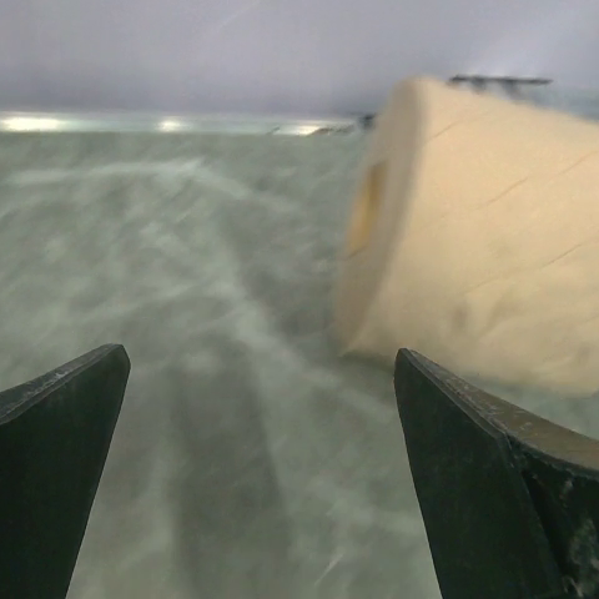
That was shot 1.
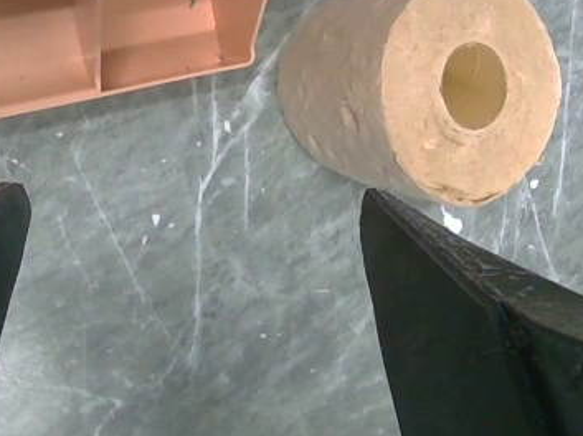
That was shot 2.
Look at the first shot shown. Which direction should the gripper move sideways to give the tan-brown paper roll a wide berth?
left
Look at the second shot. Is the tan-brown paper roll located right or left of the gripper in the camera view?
right
